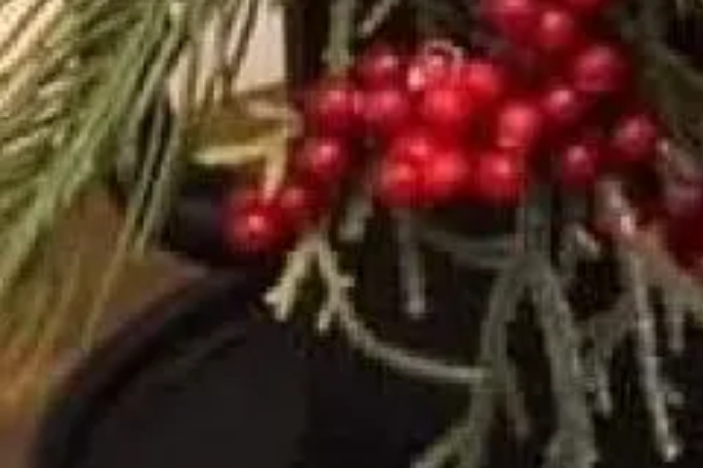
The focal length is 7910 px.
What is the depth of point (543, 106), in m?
1.298
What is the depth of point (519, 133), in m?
1.295
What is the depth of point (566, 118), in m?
1.300
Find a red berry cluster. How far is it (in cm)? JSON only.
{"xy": [505, 124], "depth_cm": 129.5}
